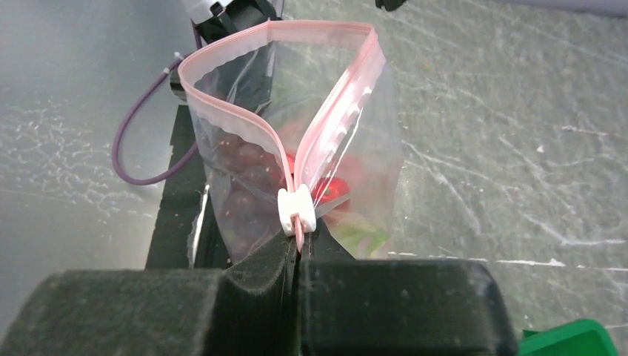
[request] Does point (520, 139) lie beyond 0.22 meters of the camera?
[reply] Yes.
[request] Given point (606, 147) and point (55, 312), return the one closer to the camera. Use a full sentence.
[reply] Of point (606, 147) and point (55, 312), the one in front from the camera's view is point (55, 312).
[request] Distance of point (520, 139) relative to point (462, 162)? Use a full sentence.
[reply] From point (462, 162) to point (520, 139) it is 0.116 meters.
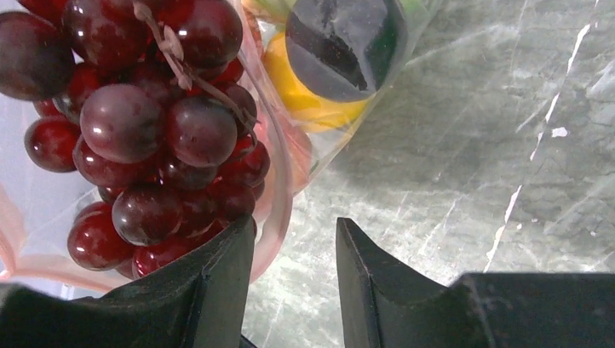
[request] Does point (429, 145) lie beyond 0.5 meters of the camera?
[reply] No.
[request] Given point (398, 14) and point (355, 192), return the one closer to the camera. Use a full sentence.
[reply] Of point (398, 14) and point (355, 192), the one in front from the camera's view is point (398, 14).
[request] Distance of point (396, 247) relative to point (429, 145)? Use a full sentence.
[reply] From point (429, 145) to point (396, 247) it is 0.077 meters.
